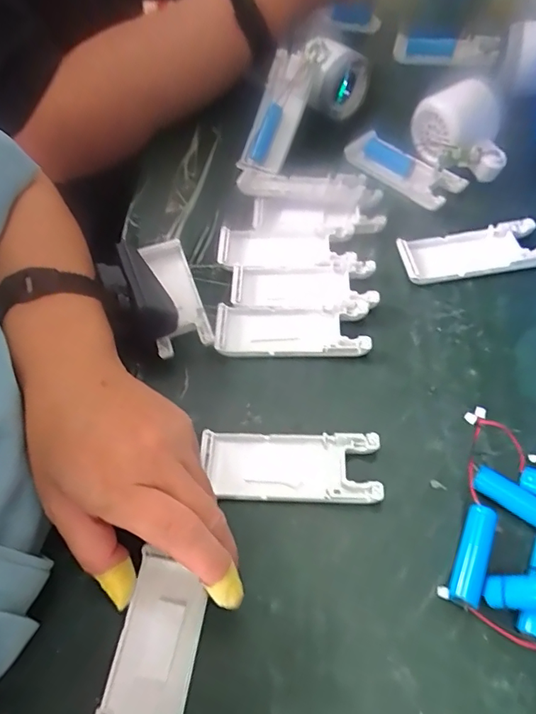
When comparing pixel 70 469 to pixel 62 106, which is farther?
pixel 62 106

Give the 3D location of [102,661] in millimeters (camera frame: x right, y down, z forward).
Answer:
(-87, 160, 247)

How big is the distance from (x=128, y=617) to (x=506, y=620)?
190 mm

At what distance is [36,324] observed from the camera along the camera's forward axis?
0.878ft

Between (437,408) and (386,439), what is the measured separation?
4.0 centimetres

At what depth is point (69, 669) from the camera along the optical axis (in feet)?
0.803

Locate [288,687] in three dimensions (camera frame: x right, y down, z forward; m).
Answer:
(0.010, 0.161, 0.229)

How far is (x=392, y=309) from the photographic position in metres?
0.343

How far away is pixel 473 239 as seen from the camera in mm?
368

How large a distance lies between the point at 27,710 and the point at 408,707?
0.610 feet

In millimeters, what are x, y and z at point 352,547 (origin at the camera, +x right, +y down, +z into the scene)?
(46, 105, 260)

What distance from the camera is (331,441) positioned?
0.287 m

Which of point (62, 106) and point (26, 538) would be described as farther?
point (62, 106)

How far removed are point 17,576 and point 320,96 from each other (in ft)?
1.510

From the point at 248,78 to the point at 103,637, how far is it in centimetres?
49.5

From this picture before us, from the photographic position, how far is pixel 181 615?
0.813 feet

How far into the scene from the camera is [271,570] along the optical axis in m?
0.257

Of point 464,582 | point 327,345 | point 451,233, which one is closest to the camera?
point 464,582

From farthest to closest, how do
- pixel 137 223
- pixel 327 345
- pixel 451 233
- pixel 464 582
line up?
1. pixel 137 223
2. pixel 451 233
3. pixel 327 345
4. pixel 464 582

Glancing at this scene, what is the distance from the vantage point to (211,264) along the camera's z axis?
37.0 centimetres

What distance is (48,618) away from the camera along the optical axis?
0.249m

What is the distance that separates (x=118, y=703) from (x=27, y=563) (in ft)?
0.264

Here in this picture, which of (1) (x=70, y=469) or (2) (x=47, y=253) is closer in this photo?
(1) (x=70, y=469)
